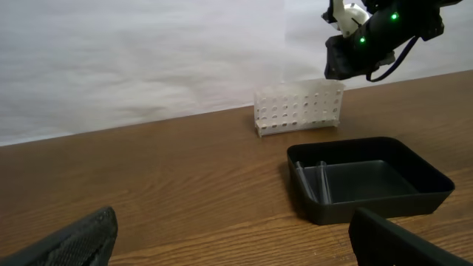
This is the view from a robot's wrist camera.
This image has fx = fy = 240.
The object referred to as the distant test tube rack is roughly 7.3 inches long.
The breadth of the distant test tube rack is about 4.1 inches.
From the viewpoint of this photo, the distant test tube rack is 19.5 inches away.
